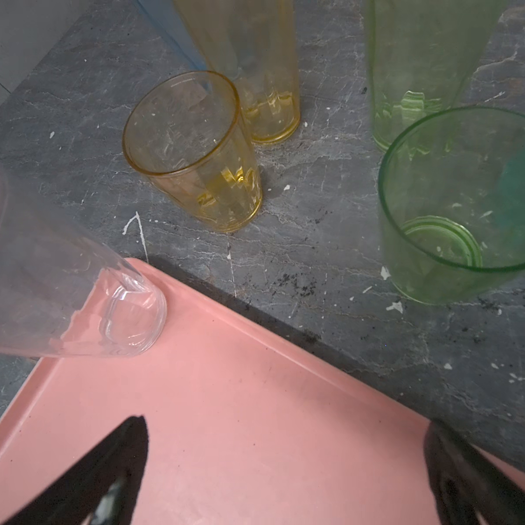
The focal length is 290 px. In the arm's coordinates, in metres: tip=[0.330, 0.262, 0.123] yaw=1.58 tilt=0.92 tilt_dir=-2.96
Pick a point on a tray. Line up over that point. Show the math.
Tray: pixel (229, 373)
Going straight down, the gripper lands at: (316, 418)
Gap right in the picture: about -0.063 m
Gap up in the picture: about 0.028 m
Picture right, in the arm's axes = (cos(yaw), sin(yaw)) = (cos(1.58), sin(1.58)) = (-0.009, 1.000)
Picture up, in the arm's axes = (-sin(yaw), cos(yaw)) = (-1.000, -0.009)
Move = gap right * picture right + gap up * picture up = -0.063 * (-0.009, 1.000) + 0.028 * (-1.000, -0.009) = (-0.027, -0.063) m
Goal = tip + move = (0.330, 0.262) + (-0.027, -0.063) = (0.303, 0.199) m
Length of the move = sqrt((-0.027)^2 + (-0.063)^2) = 0.069 m
Lined up before the move (within 0.02 m)? 0.069 >= 0.02, so no
